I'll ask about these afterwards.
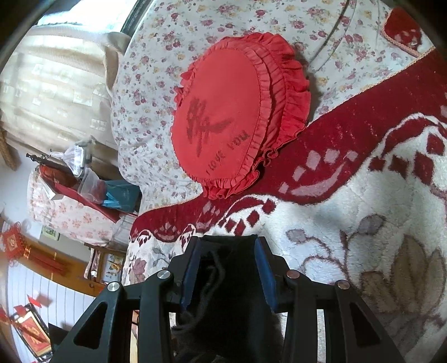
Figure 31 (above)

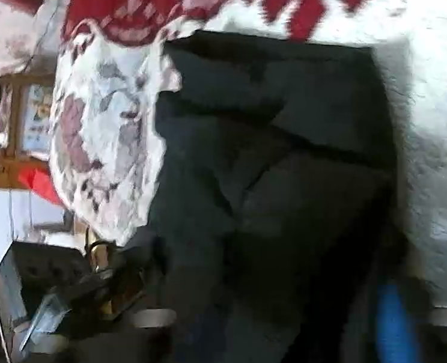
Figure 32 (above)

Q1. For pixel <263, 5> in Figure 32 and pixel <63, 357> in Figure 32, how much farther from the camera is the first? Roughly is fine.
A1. About 4 inches

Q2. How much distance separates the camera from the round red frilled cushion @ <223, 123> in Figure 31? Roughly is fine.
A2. About 12 inches

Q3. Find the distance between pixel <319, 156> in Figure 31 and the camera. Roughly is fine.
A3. About 8 inches

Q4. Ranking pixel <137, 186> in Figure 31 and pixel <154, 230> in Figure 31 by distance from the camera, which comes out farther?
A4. Pixel <137, 186> in Figure 31

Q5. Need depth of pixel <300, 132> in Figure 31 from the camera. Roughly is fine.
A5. About 10 inches

